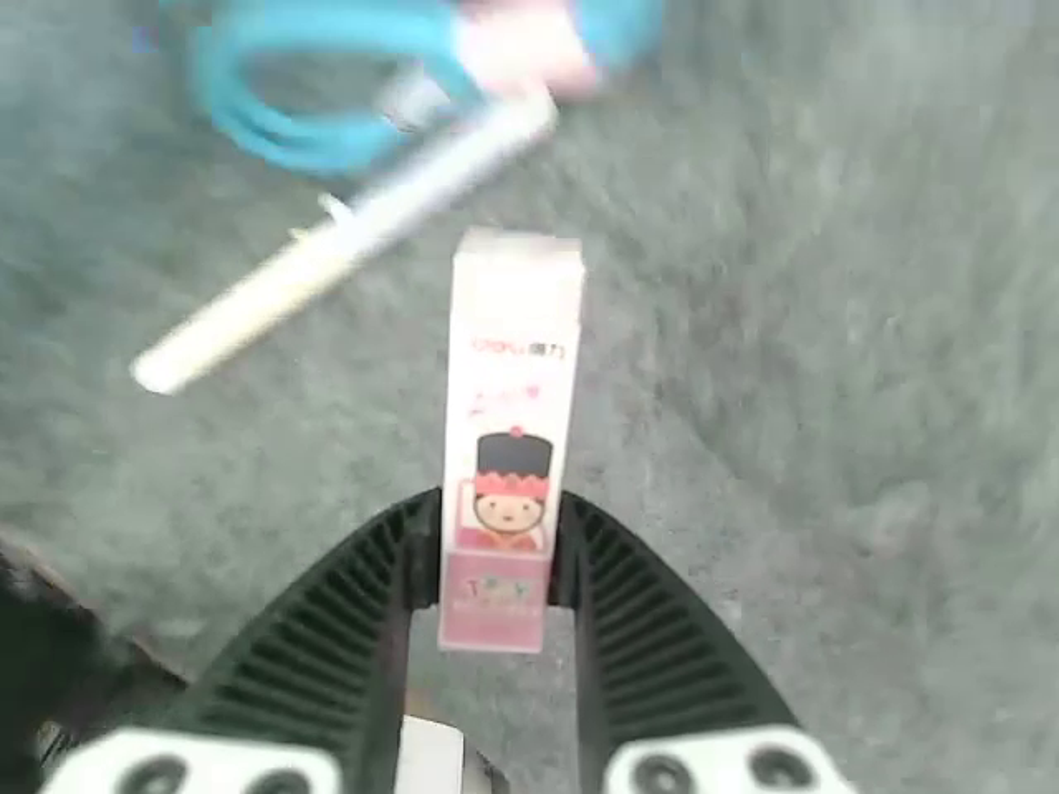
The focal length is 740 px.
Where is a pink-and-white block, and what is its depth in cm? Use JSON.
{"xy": [512, 397], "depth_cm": 10.5}
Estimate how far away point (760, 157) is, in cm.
21.7
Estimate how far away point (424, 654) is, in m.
0.25
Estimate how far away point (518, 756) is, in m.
0.26
